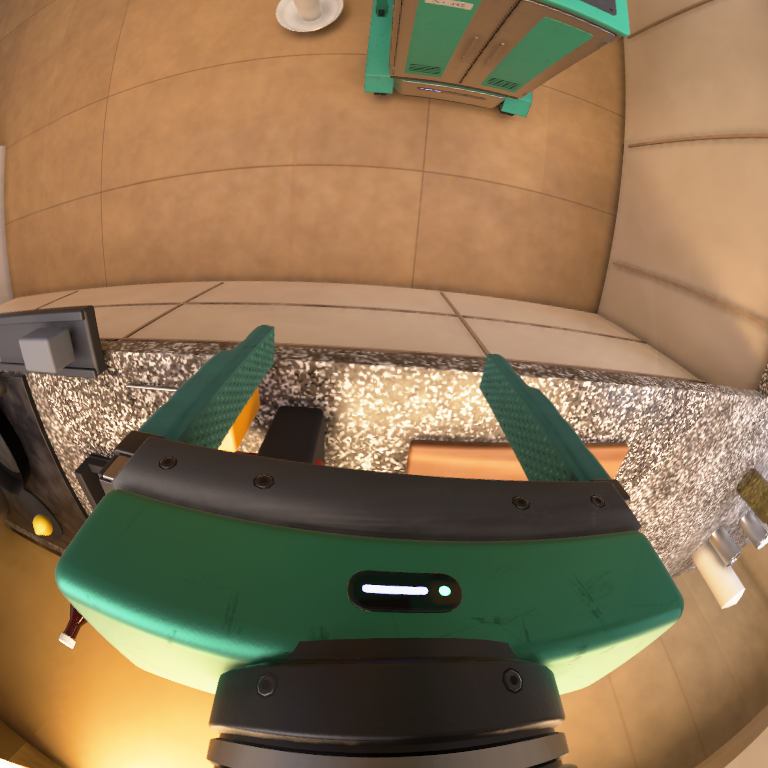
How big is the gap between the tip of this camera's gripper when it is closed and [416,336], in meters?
0.553

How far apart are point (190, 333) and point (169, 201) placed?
2.667 ft

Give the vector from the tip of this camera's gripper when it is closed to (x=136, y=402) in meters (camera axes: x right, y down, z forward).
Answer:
(-0.360, 0.043, 0.215)

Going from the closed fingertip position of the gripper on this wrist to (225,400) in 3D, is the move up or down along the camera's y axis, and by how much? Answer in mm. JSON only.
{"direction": "down", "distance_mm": 23}

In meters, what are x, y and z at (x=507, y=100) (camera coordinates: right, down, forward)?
(0.398, -0.914, 0.816)

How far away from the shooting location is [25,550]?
603 millimetres

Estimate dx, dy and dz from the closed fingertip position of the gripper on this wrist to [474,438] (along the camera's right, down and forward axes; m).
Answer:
(0.123, 0.089, 0.246)

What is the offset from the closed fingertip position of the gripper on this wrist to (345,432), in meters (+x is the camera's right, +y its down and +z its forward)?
(-0.048, 0.079, 0.238)

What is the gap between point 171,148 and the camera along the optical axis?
949 millimetres

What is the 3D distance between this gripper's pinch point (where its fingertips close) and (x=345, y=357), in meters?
0.212

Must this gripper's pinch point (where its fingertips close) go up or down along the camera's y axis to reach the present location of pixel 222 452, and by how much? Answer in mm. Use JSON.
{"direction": "down", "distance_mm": 32}

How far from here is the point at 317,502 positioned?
0.068 m

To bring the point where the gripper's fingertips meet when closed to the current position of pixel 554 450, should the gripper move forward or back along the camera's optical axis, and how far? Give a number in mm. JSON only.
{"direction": "back", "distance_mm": 87}

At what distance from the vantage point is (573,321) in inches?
41.98

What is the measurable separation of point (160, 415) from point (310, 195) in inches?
47.37

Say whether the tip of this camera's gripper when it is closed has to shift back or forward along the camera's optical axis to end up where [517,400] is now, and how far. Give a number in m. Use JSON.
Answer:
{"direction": "back", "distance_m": 0.049}

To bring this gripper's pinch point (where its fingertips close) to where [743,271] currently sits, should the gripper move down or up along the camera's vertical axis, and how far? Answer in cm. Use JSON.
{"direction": "up", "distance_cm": 27.7}

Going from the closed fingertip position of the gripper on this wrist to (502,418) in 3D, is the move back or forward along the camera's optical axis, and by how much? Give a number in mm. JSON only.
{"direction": "back", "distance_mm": 35}

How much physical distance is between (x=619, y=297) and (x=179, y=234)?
1.724 meters

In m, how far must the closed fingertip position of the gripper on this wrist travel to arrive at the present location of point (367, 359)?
0.207
